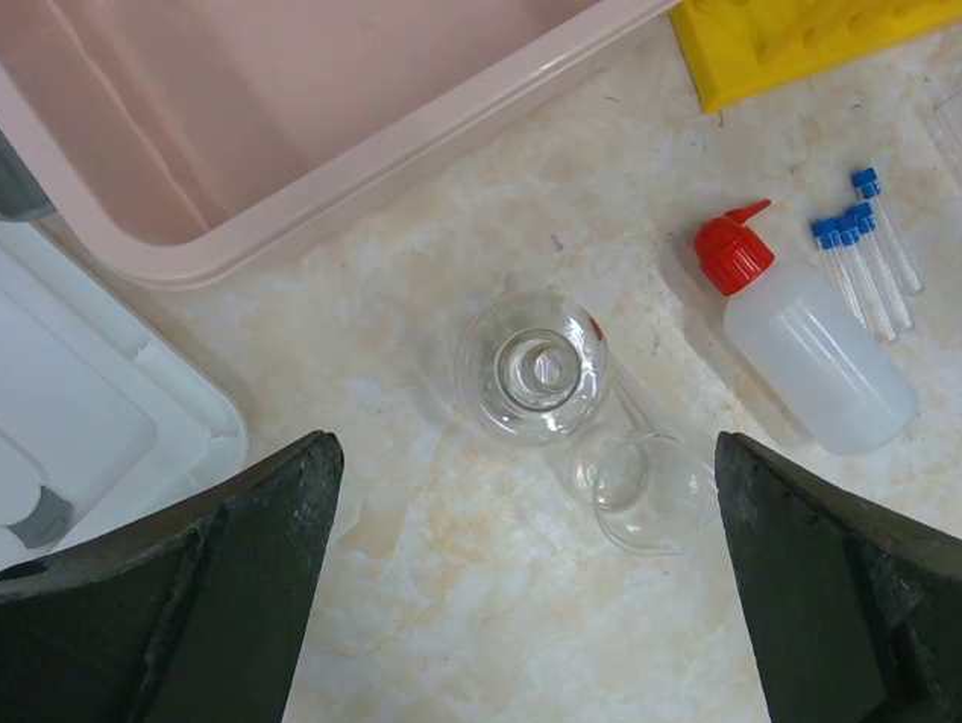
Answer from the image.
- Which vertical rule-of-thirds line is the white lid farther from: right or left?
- Right
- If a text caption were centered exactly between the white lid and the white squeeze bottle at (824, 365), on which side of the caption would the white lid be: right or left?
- Left
